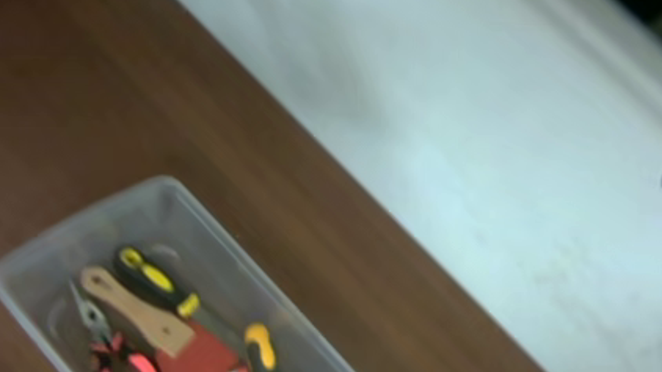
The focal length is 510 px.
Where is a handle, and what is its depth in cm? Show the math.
Pixel: (160, 327)
Endpoints: (81, 276), (185, 346)
Apparent span = √((185 − 81)² + (346 − 276)²) = 125 px
Physical span ≈ 12.9 cm
Distance from the camera = focal length × physical span ÷ apparent span = 510 × 12.9 ÷ 125 = 52.6 cm
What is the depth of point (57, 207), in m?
0.559
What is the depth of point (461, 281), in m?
0.730
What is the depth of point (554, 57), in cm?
48.3
